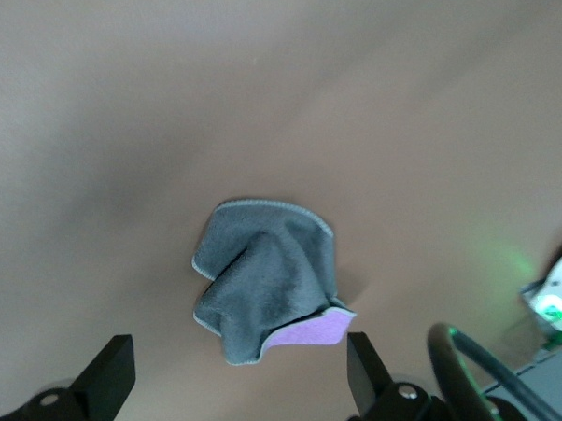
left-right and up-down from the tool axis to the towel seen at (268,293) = right: 0.6 inches, down: 2.2 inches
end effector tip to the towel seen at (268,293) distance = 8.5 inches
